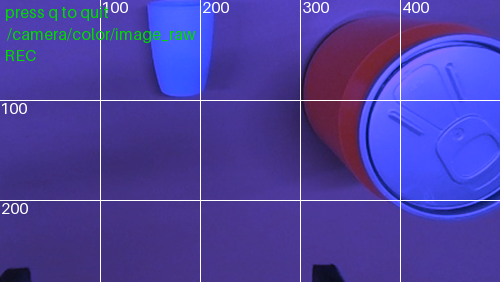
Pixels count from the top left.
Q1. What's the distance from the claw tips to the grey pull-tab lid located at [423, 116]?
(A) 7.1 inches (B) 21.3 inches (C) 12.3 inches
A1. C

